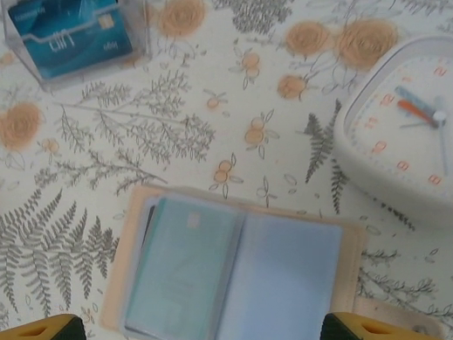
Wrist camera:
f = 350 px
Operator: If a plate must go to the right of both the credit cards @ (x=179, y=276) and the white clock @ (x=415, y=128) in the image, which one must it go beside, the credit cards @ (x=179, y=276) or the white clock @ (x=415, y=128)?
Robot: the white clock
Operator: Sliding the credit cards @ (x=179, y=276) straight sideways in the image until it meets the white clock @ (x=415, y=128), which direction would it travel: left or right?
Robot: right
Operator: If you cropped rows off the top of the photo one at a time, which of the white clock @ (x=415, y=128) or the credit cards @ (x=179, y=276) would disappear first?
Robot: the white clock
